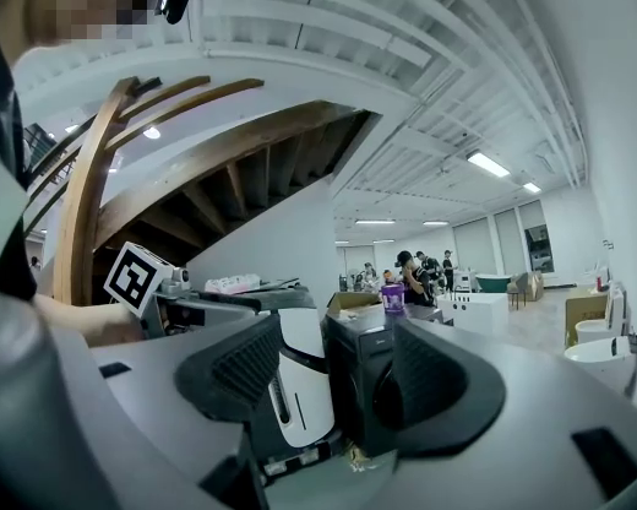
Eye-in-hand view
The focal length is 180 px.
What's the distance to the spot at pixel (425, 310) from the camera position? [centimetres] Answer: 104 centimetres
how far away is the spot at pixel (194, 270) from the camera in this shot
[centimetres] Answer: 180 centimetres
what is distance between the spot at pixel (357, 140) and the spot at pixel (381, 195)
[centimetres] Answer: 190 centimetres
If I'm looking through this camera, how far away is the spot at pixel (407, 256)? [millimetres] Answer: 2115 millimetres
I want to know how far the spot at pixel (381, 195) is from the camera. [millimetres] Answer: 3321 millimetres
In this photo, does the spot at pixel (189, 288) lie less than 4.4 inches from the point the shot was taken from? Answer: no
